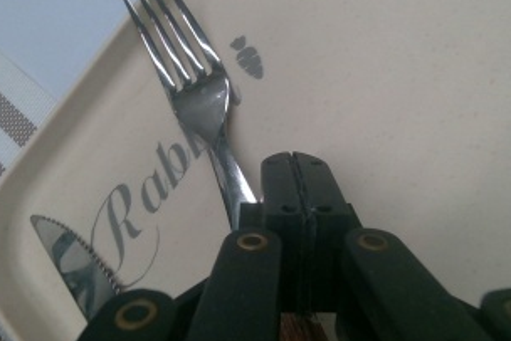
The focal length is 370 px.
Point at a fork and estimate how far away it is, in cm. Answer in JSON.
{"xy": [199, 94], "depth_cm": 13.7}
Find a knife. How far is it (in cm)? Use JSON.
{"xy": [84, 272], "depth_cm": 13.1}
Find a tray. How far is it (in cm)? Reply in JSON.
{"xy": [416, 71], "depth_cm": 11.8}
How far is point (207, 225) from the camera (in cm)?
12.5
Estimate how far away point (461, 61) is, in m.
0.114
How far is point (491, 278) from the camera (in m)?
0.099
